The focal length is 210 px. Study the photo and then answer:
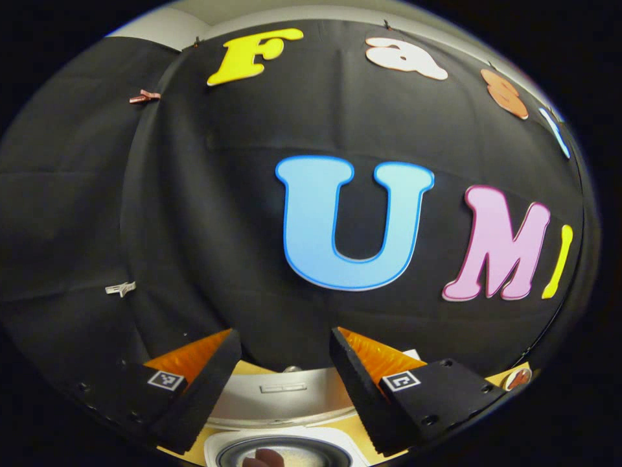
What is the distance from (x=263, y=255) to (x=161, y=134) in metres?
0.544

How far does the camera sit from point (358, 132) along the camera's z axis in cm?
39.1

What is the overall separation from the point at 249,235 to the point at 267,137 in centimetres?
26.1

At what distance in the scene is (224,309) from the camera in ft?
1.596

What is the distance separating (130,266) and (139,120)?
0.574 meters

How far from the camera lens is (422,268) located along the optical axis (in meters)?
0.397

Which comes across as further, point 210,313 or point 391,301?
point 210,313

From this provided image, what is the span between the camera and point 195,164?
44.9 cm

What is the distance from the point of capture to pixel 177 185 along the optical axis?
46.1 cm

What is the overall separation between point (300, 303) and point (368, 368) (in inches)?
15.29

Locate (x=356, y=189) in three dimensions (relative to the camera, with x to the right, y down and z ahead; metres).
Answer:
(0.094, -0.101, 0.409)

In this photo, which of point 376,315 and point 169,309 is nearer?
point 376,315

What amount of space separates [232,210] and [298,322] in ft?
1.124

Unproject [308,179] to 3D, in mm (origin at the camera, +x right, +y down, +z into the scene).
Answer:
(-3, -128, 419)

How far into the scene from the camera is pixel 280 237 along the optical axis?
0.445 meters

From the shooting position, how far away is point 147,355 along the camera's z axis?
1.531 feet

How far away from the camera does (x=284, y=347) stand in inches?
18.70

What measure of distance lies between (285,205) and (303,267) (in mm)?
155

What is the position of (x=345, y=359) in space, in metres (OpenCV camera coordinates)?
(0.023, 0.085, 0.101)

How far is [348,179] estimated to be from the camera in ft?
1.338

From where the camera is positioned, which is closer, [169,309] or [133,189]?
[133,189]
